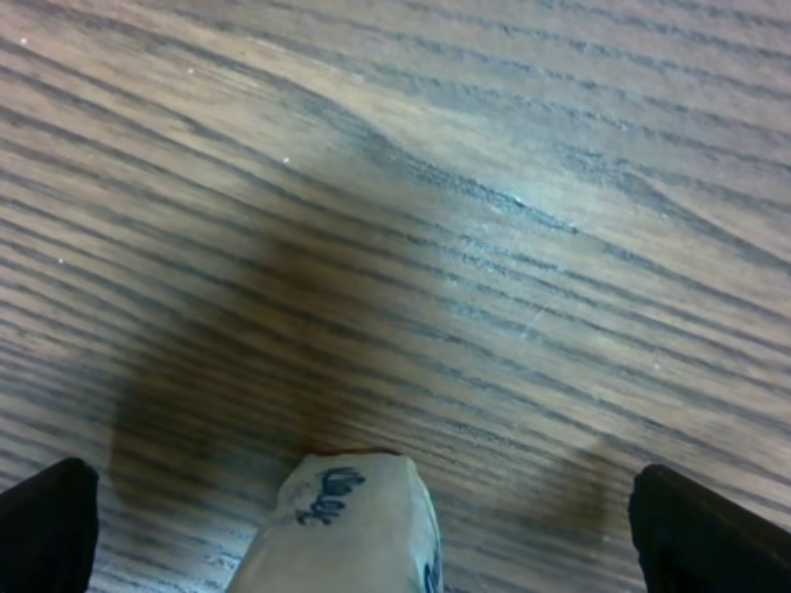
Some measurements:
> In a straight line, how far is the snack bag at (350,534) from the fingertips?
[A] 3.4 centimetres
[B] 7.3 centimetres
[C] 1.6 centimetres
C
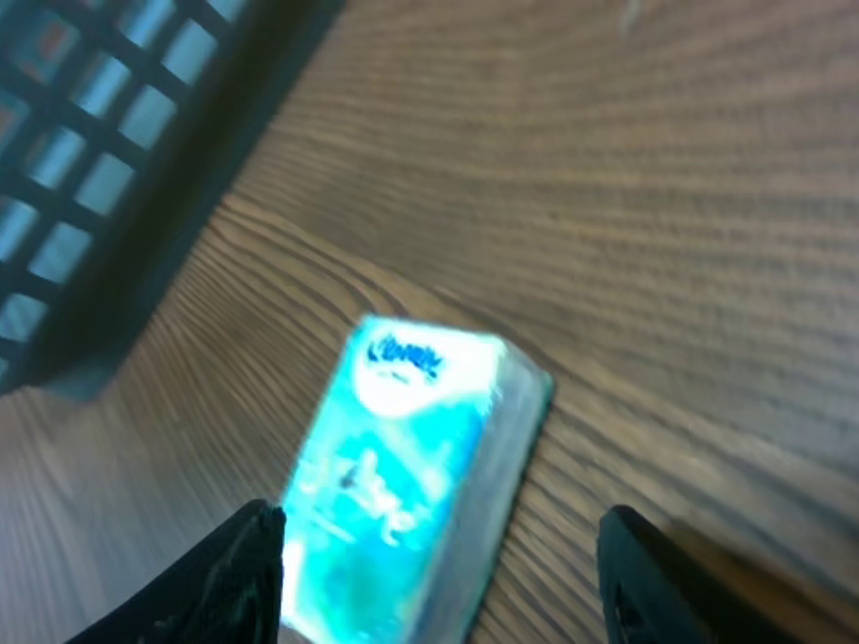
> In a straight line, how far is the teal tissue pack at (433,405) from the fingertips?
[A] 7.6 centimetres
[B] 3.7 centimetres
B
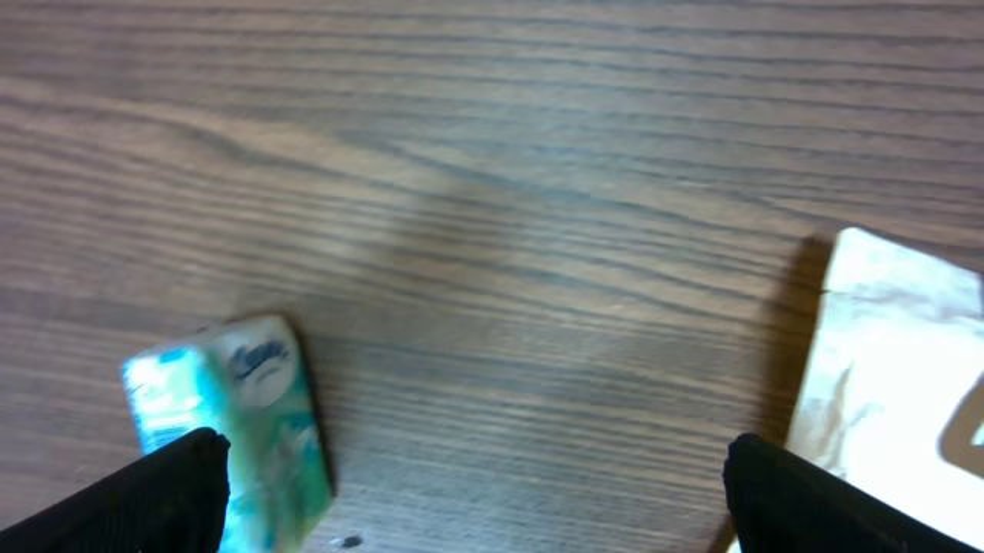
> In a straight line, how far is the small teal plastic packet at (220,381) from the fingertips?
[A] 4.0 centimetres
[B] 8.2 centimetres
B
